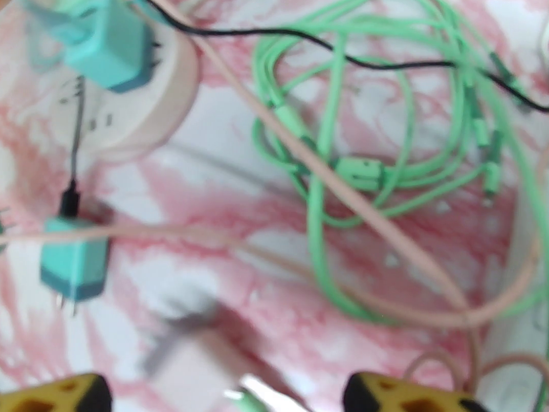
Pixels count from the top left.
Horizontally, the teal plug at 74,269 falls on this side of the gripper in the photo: left
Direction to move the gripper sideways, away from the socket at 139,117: right.
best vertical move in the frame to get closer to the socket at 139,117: up
